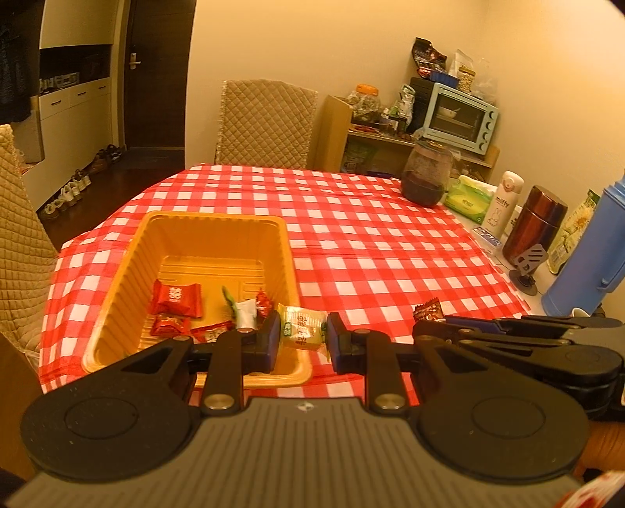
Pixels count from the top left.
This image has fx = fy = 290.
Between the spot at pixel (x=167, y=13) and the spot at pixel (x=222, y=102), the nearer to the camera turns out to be the spot at pixel (x=222, y=102).
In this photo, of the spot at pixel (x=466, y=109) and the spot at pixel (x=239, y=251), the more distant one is the spot at pixel (x=466, y=109).
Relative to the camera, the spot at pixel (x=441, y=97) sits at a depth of 1173 mm.
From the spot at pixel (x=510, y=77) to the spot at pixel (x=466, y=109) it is 357 mm.
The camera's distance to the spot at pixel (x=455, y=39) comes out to 1228 mm.
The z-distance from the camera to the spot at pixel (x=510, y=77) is 1062 mm.
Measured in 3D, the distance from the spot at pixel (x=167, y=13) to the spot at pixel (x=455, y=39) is 2700 mm.
